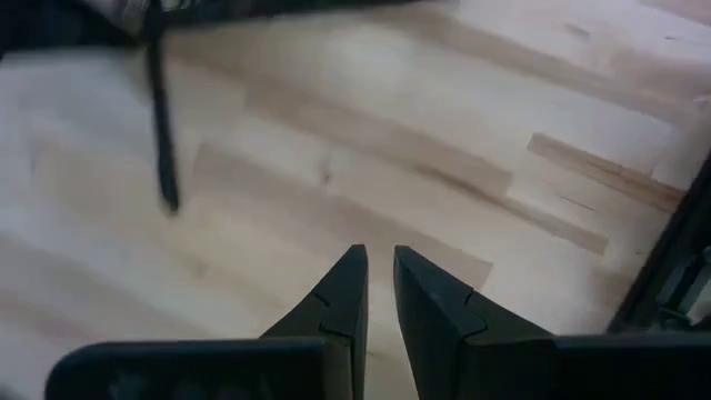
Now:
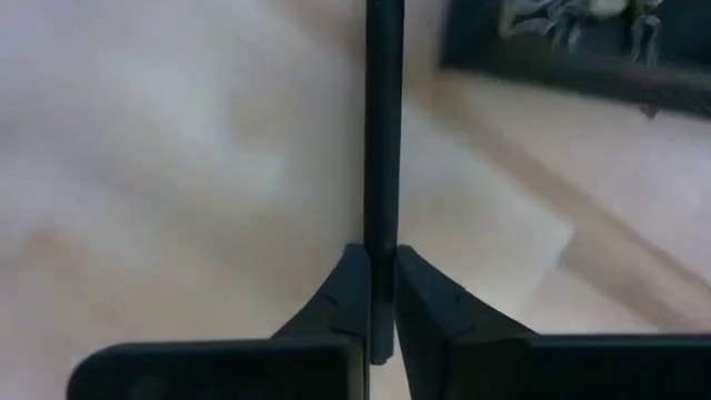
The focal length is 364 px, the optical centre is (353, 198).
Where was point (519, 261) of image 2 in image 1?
[222, 118]
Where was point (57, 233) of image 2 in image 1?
[44, 145]
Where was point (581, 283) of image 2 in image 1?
[256, 123]
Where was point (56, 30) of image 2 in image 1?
[27, 65]
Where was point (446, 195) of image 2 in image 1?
[180, 94]
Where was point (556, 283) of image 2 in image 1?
[243, 126]
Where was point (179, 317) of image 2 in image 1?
[92, 172]
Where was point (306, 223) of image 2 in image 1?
[128, 121]
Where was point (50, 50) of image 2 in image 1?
[27, 74]
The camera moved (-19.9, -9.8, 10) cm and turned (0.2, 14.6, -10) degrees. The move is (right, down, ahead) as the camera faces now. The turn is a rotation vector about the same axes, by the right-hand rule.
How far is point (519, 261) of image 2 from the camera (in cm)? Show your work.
Match in image 1: (222, 118)
Lens distortion: small
With the camera's turn undone = (222, 118) rotated by (-0.2, -14.6, 10) degrees = (124, 76)
Disparity in x = 124 - 519 = -395 px
Pixels from centre = 124 - 353 = -229 px
Depth = (focal length × move right - pixels from centre × move ahead) / disparity = (364 × (-19.9) - (-229) × 10) / (-395) = (-7243.6 - (-2290)) / (-395) = -4953.6 / (-395) = 12.5 cm
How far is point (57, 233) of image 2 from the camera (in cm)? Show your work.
Match in image 1: (44, 145)
Lens distortion: small
With the camera's turn undone = (44, 145) rotated by (-0.2, -14.6, 10) degrees = (-143, 50)
Disparity in x = -143 - 57 = -200 px
Pixels from centre = -143 - 353 = -496 px
Depth = (focal length × move right - pixels from centre × move ahead) / disparity = (364 × (-19.9) - (-496) × 10) / (-200) = (-7243.6 - (-4960)) / (-200) = -2283.6 / (-200) = 11.4 cm
